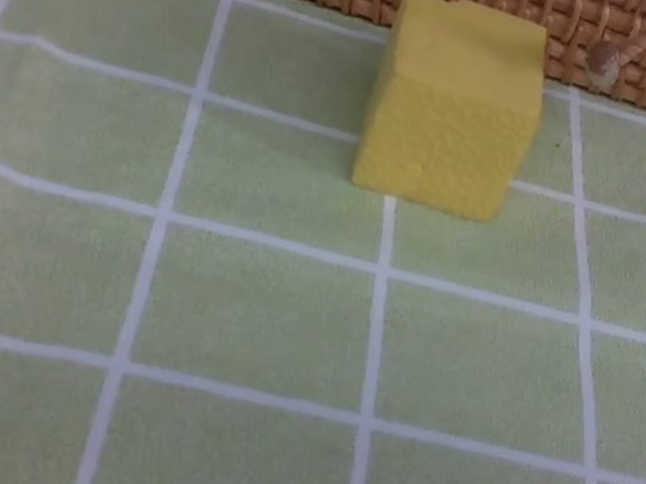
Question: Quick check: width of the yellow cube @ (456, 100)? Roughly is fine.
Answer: 4 centimeters

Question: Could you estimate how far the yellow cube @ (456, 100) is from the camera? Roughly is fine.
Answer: 25 centimeters

